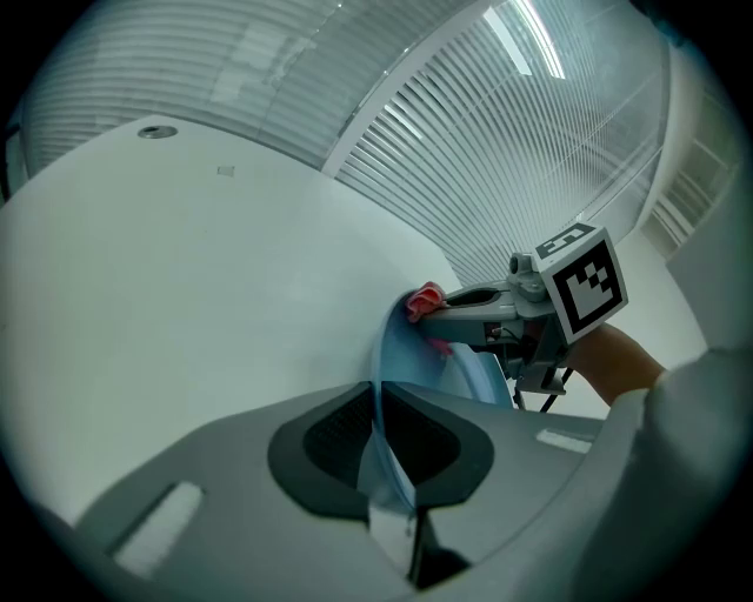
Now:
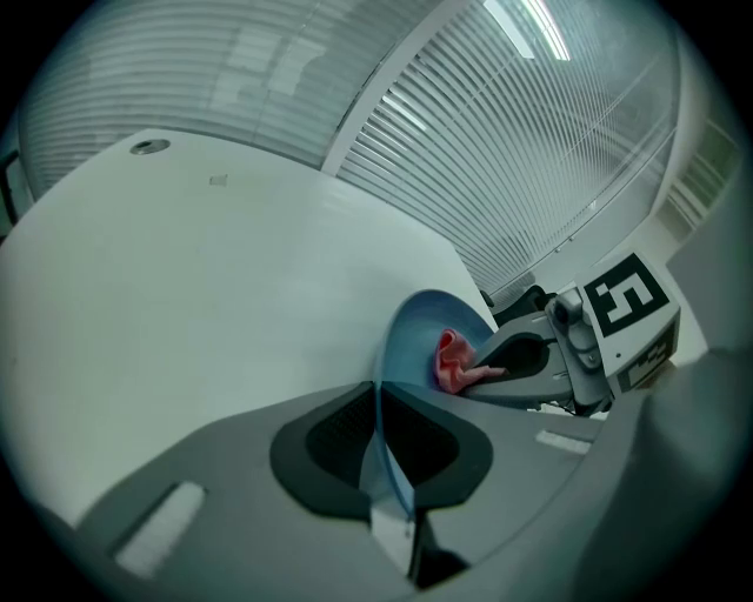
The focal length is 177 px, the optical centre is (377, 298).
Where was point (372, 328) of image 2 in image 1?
[367, 321]
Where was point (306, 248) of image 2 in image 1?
[306, 243]
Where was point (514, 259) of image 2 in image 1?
[501, 268]
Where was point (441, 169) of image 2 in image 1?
[435, 178]
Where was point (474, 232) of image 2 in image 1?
[463, 239]
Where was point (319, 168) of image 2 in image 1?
[319, 169]
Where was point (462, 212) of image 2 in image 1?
[453, 220]
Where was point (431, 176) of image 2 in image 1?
[424, 184]
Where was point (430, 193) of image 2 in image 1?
[422, 200]
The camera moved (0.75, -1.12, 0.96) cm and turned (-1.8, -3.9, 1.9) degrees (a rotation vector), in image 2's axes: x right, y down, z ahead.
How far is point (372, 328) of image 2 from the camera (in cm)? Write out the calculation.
Same point in image 1: (367, 321)
Lens distortion: small
Without the rotation = (367, 321) rotated by (1.8, 3.9, -1.9) degrees = (380, 315)
Parallax in y = 315 - 328 = -13 px
Pixels from centre = 315 - 298 = 17 px
Depth = (focal length * move down - pixels from centre * move ahead) / parallax = (177 * (-1.12) - 17 * 0.96) / (-13) = (-198.24 - 16.32) / (-13) = -214.56 / (-13) = 16.5 cm
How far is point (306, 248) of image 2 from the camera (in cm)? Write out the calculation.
Same point in image 1: (306, 243)
Lens distortion: small
Without the rotation = (306, 243) rotated by (1.8, 3.9, -1.9) degrees = (317, 240)
Parallax in x = 317 - 306 = 11 px
Pixels from centre = 317 - 377 = -60 px
Depth = (focal length * move right - pixels from centre * move ahead) / parallax = (177 * 0.75 - (-60) * 0.96) / 11 = (132.75 - (-57.6)) / 11 = 190.35 / 11 = 17.3 cm
